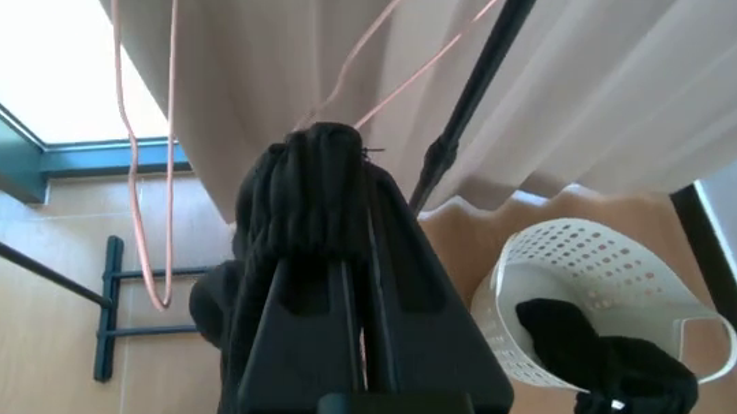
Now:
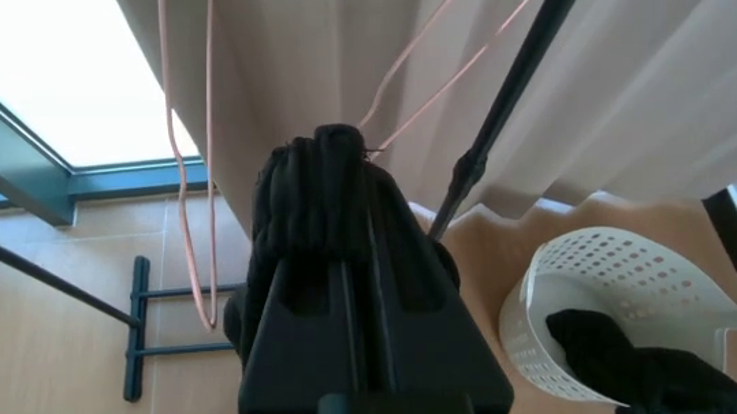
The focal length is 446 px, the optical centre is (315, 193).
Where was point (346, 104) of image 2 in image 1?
[324, 87]
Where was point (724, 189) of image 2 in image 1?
[690, 184]
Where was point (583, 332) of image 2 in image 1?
[550, 321]
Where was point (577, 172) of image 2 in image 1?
[553, 165]
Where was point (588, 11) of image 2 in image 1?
[566, 1]
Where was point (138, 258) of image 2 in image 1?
[112, 238]
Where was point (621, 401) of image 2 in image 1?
[582, 387]
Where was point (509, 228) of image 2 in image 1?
[485, 220]
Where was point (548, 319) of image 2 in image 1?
[518, 307]
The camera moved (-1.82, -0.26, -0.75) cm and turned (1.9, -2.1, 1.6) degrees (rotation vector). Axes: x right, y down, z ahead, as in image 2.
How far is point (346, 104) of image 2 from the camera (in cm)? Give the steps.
Match in image 1: (324, 87)
Lens distortion: small
Corrected for the turn = (324, 87) rotated by (-1.9, 2.1, -1.6) degrees = (338, 102)
Disparity in x = 338 - 346 = -8 px, too small to triangulate
Depth ≈ 88.6 cm
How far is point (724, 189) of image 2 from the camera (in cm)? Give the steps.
Match in image 1: (690, 184)
Lens distortion: small
Corrected for the turn = (690, 184) rotated by (-1.9, 2.1, -1.6) degrees = (718, 188)
Disparity in x = 718 - 724 = -6 px, too small to triangulate
Depth ≈ 130.3 cm
